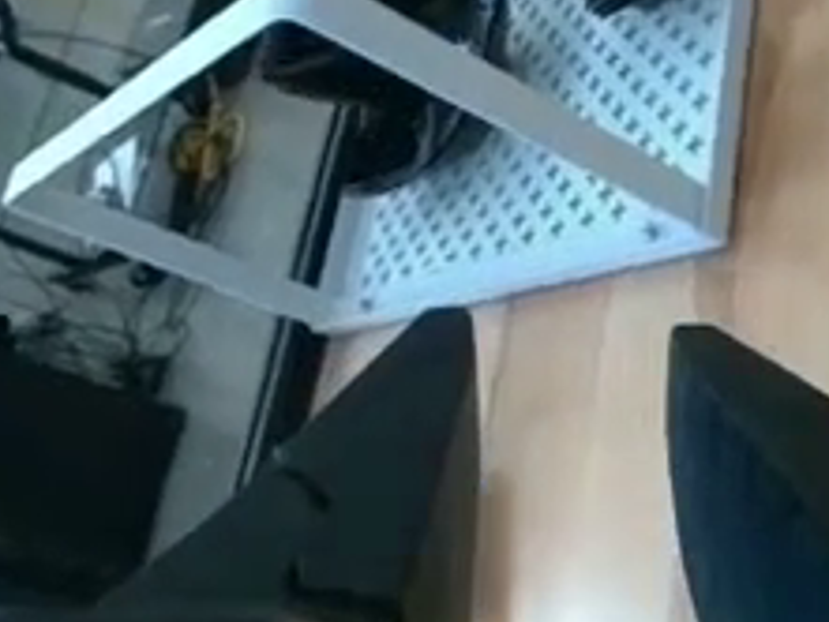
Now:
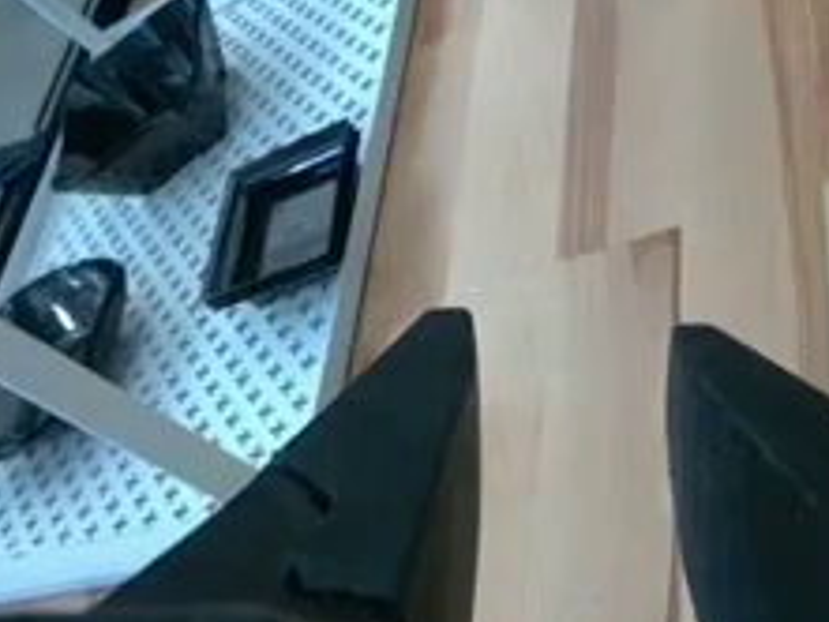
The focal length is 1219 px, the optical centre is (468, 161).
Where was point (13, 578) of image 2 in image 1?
[431, 292]
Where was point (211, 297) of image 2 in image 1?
[596, 6]
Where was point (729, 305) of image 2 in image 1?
out of view
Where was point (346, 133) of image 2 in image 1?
out of view
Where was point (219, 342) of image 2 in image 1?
[608, 53]
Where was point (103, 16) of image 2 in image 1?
out of view
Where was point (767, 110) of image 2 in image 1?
out of view
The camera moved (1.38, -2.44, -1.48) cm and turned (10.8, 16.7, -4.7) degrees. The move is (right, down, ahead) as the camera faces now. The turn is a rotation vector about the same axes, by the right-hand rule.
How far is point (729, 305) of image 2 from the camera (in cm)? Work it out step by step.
Same point in image 1: out of view, so can't triangulate
Estimated depth ≈ 32.9 cm
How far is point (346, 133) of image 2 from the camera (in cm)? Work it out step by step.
Same point in image 1: out of view, so can't triangulate
Estimated depth ≈ 44.7 cm
